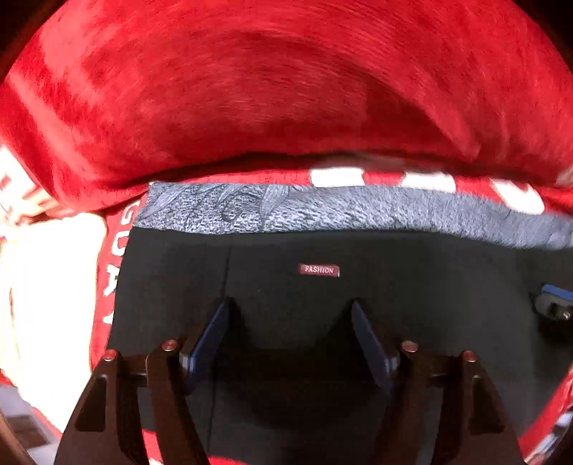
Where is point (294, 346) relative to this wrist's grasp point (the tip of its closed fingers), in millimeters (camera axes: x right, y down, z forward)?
(4, 28, -7)

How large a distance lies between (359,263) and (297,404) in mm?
100

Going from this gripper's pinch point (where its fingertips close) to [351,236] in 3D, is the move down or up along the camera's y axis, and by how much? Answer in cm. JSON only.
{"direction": "up", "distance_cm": 3.9}

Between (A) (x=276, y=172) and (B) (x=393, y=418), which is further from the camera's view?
(A) (x=276, y=172)

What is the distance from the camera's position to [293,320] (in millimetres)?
131

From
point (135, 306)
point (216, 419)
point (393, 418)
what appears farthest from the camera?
point (135, 306)

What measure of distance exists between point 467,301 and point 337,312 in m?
0.103

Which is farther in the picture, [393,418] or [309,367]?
[309,367]

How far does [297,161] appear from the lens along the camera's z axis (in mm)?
170

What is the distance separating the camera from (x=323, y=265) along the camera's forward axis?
14.5cm

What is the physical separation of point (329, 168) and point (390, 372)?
0.149 metres

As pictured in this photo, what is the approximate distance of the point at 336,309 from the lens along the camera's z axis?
131 millimetres

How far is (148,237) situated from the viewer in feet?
0.542

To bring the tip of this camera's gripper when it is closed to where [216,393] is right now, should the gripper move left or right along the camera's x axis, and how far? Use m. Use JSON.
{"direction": "left", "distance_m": 0.045}

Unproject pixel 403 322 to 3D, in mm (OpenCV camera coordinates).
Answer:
(74, 51, 121)

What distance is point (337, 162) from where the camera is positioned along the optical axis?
16.8 centimetres

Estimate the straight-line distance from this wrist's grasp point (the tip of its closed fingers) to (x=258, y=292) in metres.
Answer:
0.021

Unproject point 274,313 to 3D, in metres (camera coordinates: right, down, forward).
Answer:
(-0.008, 0.044, 0.134)

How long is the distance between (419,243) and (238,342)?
0.474ft

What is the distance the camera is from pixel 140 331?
0.134 metres

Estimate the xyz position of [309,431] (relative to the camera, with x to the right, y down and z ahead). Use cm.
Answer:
(1.3, 11.4, 9.7)

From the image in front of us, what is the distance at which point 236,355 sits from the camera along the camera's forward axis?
122 millimetres

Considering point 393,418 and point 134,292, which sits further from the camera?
point 134,292

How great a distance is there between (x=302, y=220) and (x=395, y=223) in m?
0.071

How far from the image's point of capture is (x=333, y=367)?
114 millimetres

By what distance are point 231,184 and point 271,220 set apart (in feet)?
0.146

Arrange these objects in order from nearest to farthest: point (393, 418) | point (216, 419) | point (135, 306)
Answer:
point (393, 418) < point (216, 419) < point (135, 306)
